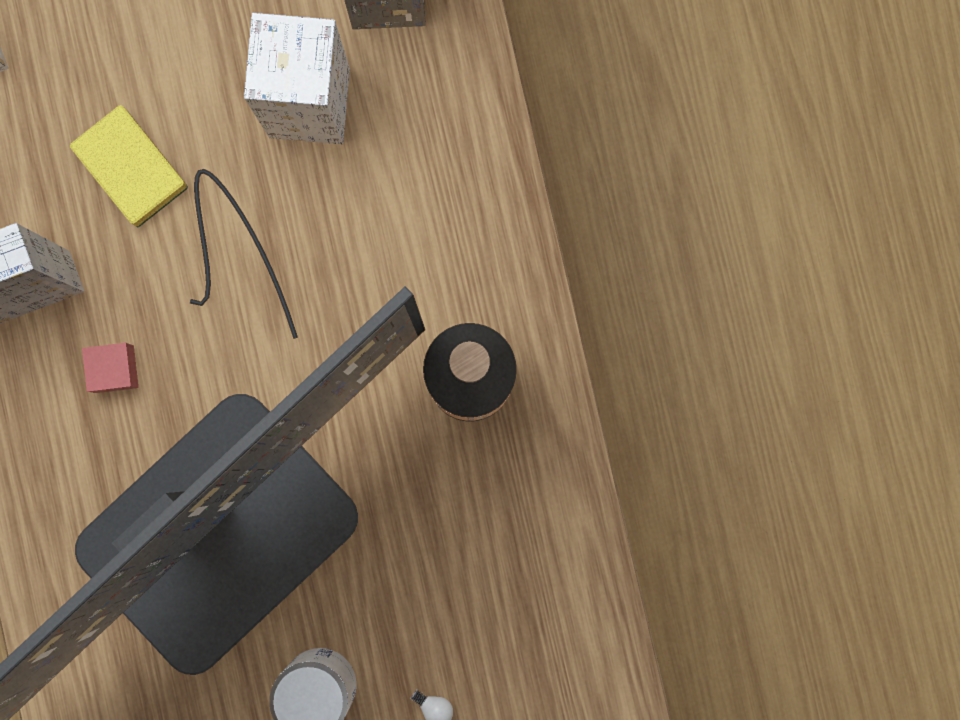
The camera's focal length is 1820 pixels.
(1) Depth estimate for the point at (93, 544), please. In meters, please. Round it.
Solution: 1.6 m
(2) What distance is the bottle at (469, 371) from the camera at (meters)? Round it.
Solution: 1.4 m
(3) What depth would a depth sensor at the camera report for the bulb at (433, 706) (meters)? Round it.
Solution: 1.6 m
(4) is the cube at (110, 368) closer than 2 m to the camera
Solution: yes
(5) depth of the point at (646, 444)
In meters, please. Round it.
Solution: 2.3 m
